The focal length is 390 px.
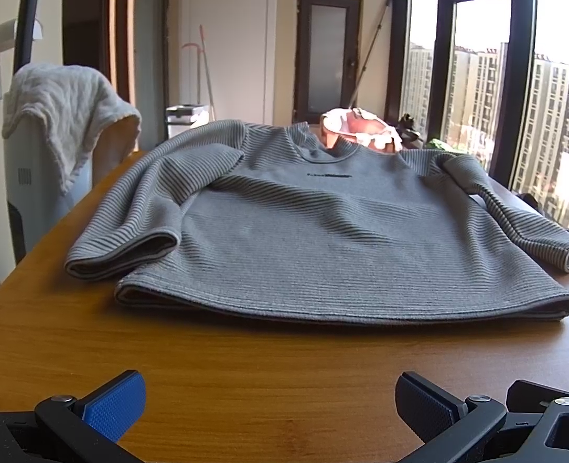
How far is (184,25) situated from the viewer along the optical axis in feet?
7.438

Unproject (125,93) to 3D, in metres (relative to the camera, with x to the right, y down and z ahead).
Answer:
(-0.714, -0.648, 1.621)

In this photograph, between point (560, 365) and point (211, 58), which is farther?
point (211, 58)

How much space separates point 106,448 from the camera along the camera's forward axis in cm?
6.4

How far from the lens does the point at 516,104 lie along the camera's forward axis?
1.279 metres

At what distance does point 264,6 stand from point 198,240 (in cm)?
248.1

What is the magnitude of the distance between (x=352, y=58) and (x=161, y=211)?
256.1cm

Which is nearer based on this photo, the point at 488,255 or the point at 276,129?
the point at 488,255

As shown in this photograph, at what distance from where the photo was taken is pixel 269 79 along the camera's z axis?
2.502 meters

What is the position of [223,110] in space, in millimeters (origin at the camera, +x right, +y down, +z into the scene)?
(-399, -813, 2522)

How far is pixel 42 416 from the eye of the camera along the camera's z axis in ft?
0.228

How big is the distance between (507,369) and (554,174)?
52.67 inches

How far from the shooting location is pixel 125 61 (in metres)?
1.566

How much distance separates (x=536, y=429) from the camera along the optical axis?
0.065 meters

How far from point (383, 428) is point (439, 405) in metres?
0.081

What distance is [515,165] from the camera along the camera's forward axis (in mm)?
1371

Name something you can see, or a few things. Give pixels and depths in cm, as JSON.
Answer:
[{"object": "wooden table", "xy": [216, 379], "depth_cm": 19.1}, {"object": "white towel", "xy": [64, 117], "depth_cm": 42.9}, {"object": "grey striped long-sleeved sweater", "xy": [321, 232], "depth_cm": 34.2}]

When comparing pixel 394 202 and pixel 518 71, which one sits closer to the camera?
pixel 394 202
